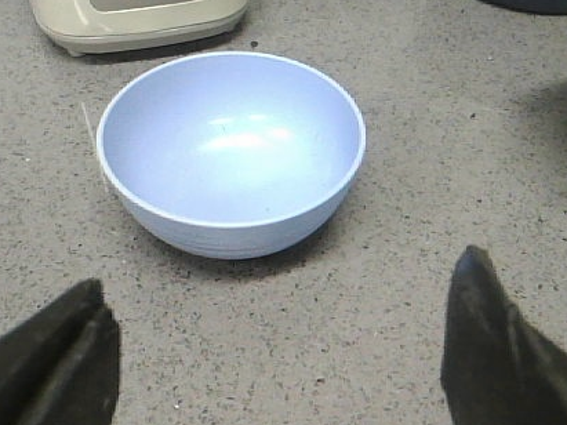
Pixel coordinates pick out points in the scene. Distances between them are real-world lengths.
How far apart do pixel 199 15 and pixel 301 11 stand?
9.8cm

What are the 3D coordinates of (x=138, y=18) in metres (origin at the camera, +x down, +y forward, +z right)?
(-0.125, 0.438, -0.094)

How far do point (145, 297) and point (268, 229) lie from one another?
78 millimetres

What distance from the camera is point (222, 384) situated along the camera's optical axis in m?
0.30

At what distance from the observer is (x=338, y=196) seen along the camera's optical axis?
1.036 feet

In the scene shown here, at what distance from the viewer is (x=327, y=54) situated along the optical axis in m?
0.48

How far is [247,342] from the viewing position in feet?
1.04

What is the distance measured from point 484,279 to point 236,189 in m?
0.28

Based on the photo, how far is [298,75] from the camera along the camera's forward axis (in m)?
0.38

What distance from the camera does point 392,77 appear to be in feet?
1.51

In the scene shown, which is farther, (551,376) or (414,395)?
(414,395)

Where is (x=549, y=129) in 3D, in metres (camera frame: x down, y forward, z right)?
(-0.053, 0.427, 0.168)

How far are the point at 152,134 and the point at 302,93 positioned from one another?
86 millimetres

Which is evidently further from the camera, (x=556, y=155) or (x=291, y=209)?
(x=556, y=155)

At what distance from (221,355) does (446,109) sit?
22.6cm

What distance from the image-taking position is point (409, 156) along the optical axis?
40.8cm

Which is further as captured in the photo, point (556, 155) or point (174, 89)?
point (556, 155)

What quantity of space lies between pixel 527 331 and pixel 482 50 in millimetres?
430

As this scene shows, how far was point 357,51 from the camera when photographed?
1.584 ft

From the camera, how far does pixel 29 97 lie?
0.44 meters

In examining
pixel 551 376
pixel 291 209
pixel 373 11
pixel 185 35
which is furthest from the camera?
pixel 373 11

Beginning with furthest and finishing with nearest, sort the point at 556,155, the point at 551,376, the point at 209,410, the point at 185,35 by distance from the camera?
the point at 185,35 > the point at 556,155 > the point at 209,410 > the point at 551,376

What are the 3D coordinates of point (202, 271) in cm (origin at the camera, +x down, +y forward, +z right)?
(3.0, 34.7, -4.1)
